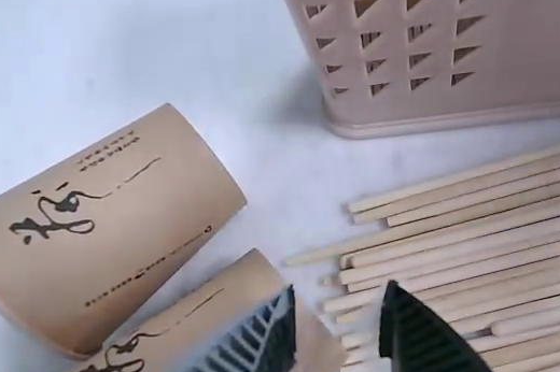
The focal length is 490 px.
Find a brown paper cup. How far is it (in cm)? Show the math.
Pixel: (82, 242)
Edges: (3, 312), (191, 126)
Size in pixels = √((191 - 3)² + (312 - 126)²) = 264 px
Real size ≈ 8.7 cm
Depth = focal length · real size / size in pixels = 490 · 8.7 / 264 = 16.1 cm
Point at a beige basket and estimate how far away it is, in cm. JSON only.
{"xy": [424, 41], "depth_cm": 16.4}
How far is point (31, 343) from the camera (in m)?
0.225
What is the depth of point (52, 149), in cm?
25.6
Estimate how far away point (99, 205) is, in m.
0.168
